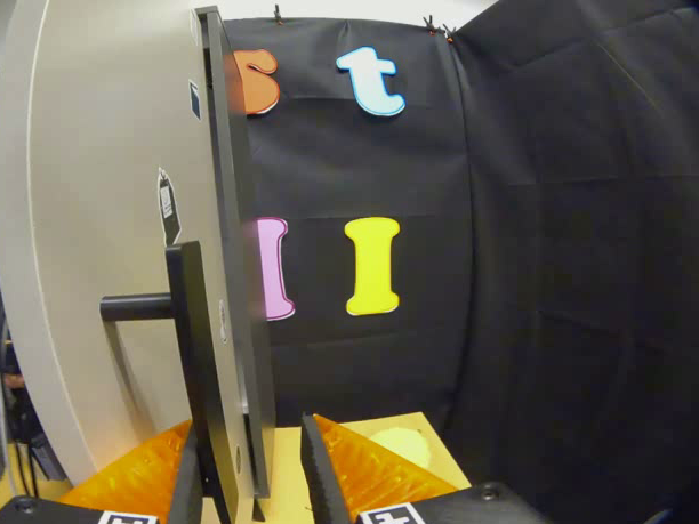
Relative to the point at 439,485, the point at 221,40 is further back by ten inches.
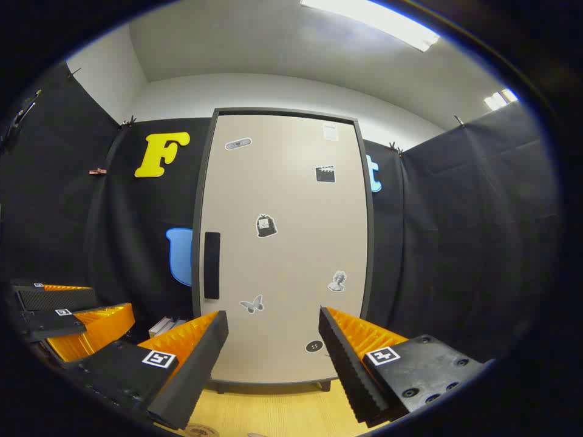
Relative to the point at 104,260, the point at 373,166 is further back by twenty-one inches.
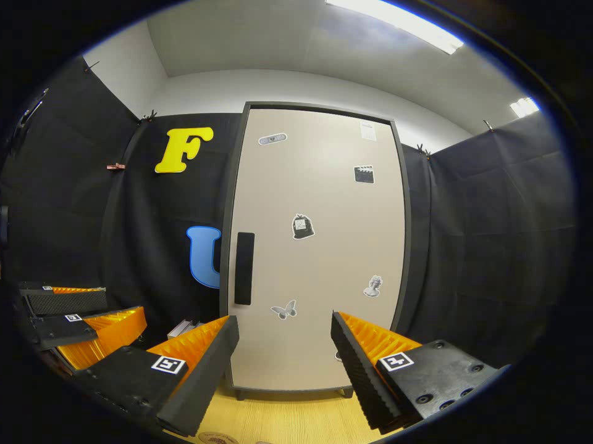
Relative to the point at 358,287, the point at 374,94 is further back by thirty-four inches.
